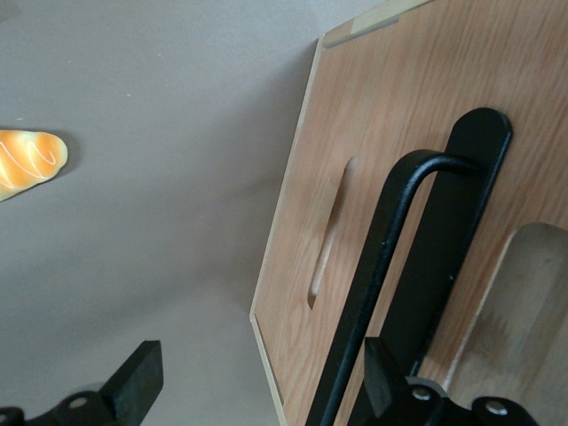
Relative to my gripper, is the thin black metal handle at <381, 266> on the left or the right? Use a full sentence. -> From the hand's current position, the thin black metal handle at <381, 266> is to the right.
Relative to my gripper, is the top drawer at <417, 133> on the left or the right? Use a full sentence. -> From the hand's current position, the top drawer at <417, 133> is to the right.
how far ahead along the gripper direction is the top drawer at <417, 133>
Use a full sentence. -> For the fingertips to be even with the top drawer at <417, 133>, the arm must advance 1.3in.
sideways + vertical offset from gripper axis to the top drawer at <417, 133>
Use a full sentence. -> The alignment correction needed for the top drawer at <417, 133> in the gripper's frame is 3.2in to the right and 3.7in up.
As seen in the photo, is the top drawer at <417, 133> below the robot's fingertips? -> No.
